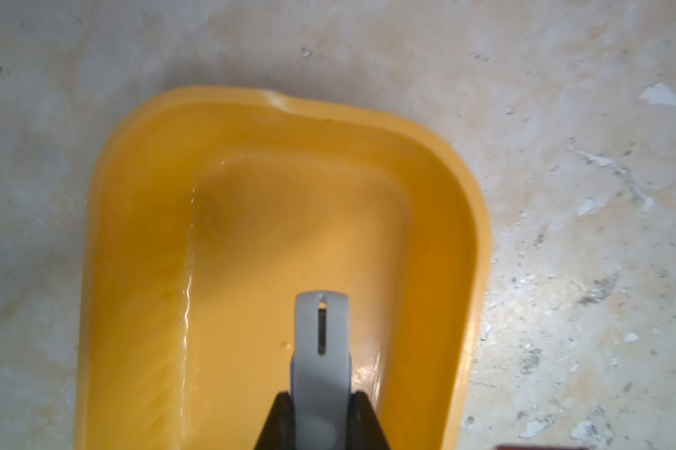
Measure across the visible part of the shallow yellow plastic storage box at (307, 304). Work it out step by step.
Actual size ≈ 15.7 cm
Edge pixels: (83, 293), (479, 314)
Apparent size = √((479 - 83)² + (314 - 293)²) = 397 px
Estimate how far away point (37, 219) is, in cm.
20.5
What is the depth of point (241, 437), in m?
0.20
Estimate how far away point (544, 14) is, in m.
0.17
